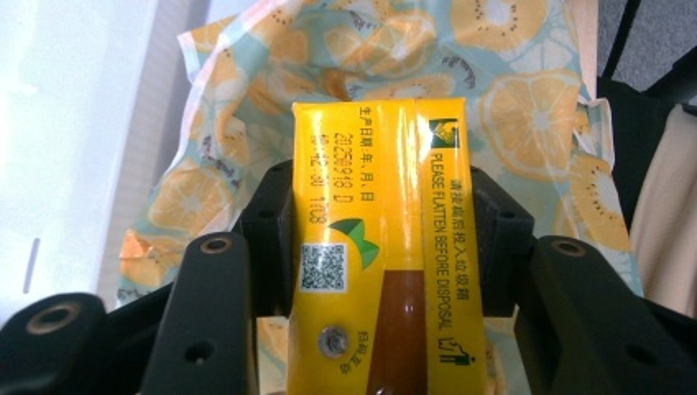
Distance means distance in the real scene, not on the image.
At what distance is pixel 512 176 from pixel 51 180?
0.918 ft

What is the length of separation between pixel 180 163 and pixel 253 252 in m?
0.102

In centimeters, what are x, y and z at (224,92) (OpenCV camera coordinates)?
(-4.8, -4.0, 13.7)

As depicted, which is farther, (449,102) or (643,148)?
(643,148)

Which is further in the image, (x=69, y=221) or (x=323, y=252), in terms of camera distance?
(x=69, y=221)

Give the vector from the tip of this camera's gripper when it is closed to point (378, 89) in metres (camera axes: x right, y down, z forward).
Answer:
(0.011, -0.052, 0.080)

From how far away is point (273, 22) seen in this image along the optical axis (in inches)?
5.61

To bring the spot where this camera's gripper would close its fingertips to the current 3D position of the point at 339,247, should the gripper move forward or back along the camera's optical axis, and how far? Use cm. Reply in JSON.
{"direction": "back", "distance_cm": 2.1}

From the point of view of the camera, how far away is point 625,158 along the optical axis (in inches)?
12.74

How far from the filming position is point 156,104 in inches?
8.73

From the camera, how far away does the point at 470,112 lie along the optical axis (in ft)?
0.514

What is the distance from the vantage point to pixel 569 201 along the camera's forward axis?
135 mm

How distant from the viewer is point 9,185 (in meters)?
0.236

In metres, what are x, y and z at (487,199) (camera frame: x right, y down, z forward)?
(0.033, 0.001, 0.085)

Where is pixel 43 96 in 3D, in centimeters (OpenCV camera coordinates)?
(-21.1, -7.0, 24.4)

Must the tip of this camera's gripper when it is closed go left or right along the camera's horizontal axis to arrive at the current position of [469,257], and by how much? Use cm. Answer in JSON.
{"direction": "right", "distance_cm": 2.4}

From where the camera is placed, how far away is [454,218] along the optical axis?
0.290 feet

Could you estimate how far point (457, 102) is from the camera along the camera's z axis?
9.5 cm

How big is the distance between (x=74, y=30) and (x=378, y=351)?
11.98 inches

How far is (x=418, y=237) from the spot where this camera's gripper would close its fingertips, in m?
0.028

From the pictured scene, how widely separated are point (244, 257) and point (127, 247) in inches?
5.83

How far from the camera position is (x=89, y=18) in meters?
0.251

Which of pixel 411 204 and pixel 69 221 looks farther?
pixel 69 221

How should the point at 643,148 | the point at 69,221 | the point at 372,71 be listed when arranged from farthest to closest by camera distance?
the point at 643,148 → the point at 69,221 → the point at 372,71

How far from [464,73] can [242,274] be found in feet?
0.487

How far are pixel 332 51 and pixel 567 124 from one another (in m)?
0.120

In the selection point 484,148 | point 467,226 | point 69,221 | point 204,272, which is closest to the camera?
point 204,272
